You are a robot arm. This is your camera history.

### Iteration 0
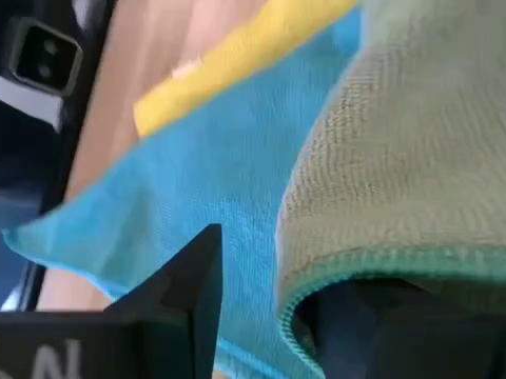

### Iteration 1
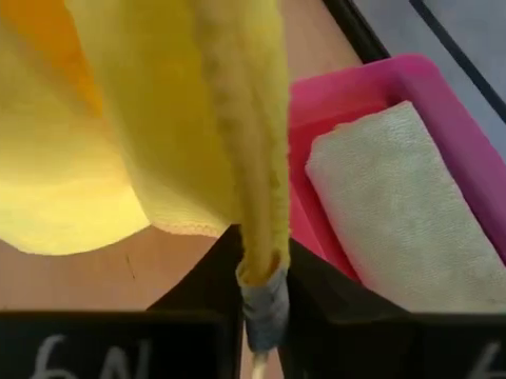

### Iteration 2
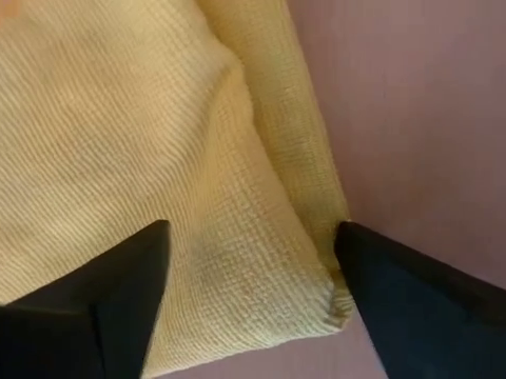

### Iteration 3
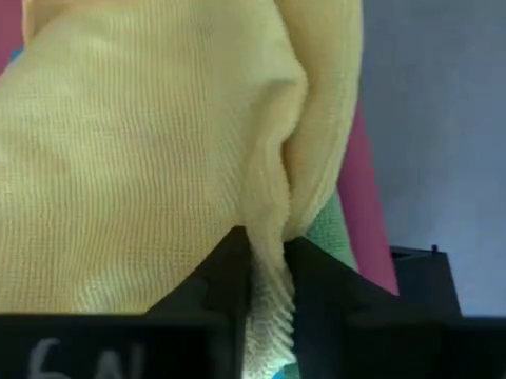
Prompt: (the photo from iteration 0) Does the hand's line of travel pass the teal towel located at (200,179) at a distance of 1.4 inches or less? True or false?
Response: True.

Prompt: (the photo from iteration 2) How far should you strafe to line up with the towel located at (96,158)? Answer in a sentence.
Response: Laterally, the towel located at (96,158) lies away from the gripper tips by 2.2 inches to the left.

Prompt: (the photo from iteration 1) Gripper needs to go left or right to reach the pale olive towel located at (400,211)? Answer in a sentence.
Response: The pale olive towel located at (400,211) lies to the gripper's right.

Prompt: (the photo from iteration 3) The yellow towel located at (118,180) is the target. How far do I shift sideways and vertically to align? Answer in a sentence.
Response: For the TCP to aim directly at the yellow towel located at (118,180), the required in-plane correction is 1.9 inches to the left and 0.6 inches up.

